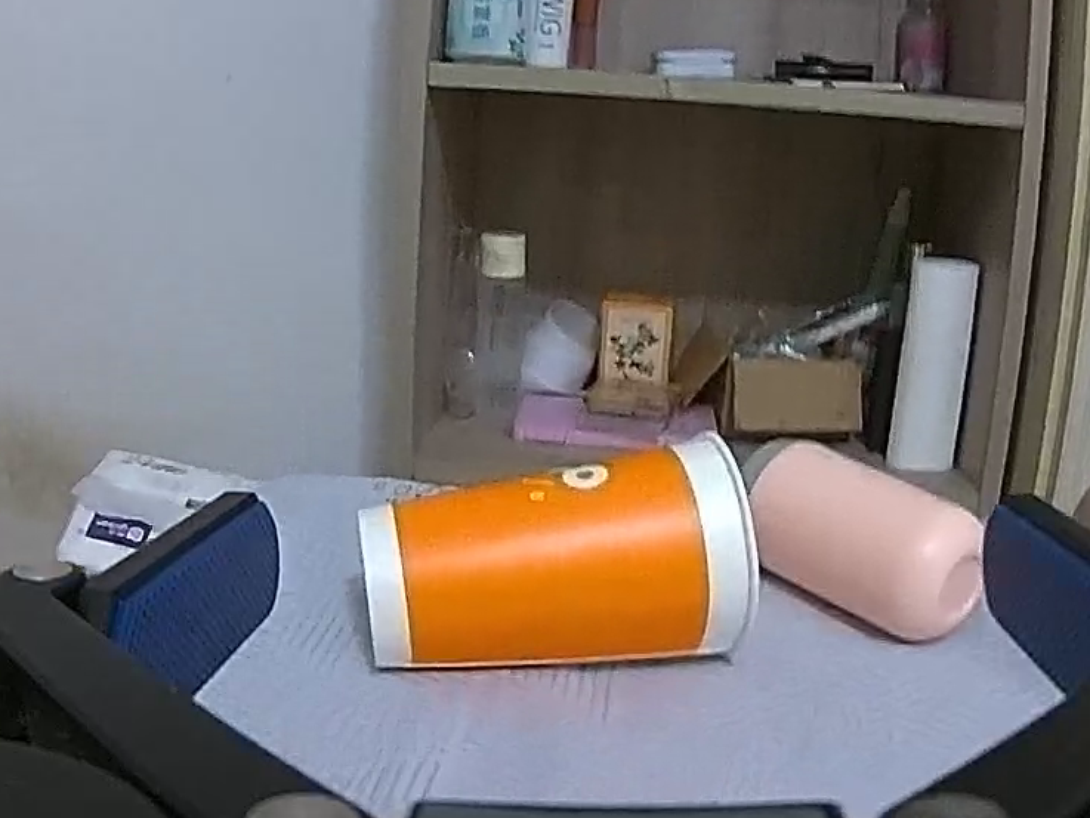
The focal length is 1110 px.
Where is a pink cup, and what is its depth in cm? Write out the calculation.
Pixel: (871, 545)
Edge pixels: (830, 601), (891, 475)
Size in the image = √((891 − 830)² + (601 − 475)²) = 140 px
Actual size ≈ 5.9 cm
Distance = focal length × actual size / size in the image = 1110 × 5.9 / 140 = 46.8 cm
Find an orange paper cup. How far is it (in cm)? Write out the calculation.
Pixel: (624, 558)
Edge pixels: (368, 602), (753, 538)
Size in the image = √((753 − 368)² + (602 − 538)²) = 390 px
Actual size ≈ 13.4 cm
Distance = focal length × actual size / size in the image = 1110 × 13.4 / 390 = 38.1 cm
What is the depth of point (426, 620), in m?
0.358
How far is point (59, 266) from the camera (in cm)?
120.3
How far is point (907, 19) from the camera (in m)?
1.048
